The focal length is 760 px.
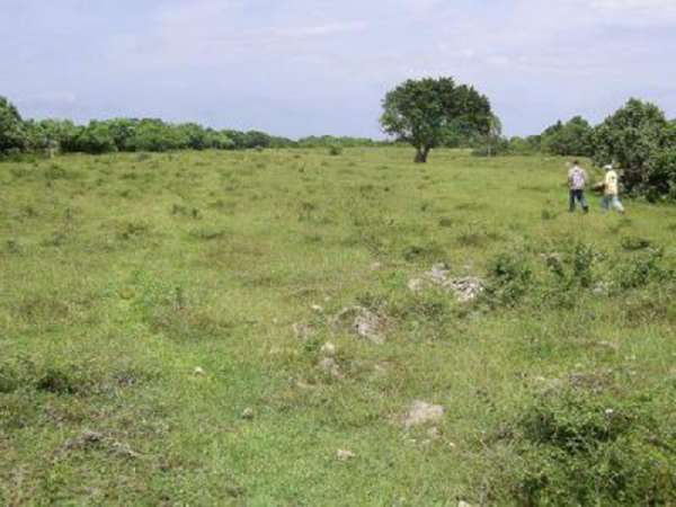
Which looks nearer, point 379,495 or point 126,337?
point 379,495

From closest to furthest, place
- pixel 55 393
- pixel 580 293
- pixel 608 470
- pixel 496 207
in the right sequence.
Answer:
pixel 608 470 < pixel 55 393 < pixel 580 293 < pixel 496 207

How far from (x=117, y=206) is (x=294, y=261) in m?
10.5

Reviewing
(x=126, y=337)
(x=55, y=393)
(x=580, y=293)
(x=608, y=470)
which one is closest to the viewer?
(x=608, y=470)

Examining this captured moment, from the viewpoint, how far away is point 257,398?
9.68 m

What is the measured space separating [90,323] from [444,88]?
158 feet

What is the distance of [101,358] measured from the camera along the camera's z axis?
34.6 ft

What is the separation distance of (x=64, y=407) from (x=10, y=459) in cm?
128

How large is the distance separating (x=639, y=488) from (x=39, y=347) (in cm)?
835

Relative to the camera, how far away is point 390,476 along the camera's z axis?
25.2 feet

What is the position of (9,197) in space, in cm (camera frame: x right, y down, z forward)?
(-1116, -190, 2598)

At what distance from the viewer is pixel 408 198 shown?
2880 centimetres

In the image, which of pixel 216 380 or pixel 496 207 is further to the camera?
pixel 496 207

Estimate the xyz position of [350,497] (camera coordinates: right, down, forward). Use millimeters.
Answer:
(122, 2297, 7199)

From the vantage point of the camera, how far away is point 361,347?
11.5 metres

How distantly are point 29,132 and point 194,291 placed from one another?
125 ft

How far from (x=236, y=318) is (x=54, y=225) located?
11.1 metres

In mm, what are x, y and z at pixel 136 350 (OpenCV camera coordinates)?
(-2949, 1429, 11211)

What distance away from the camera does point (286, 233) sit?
21422 mm

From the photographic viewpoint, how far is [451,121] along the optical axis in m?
57.4

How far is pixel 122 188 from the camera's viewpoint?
97.7ft

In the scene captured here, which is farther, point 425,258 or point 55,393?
point 425,258

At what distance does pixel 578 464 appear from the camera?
22.9 feet
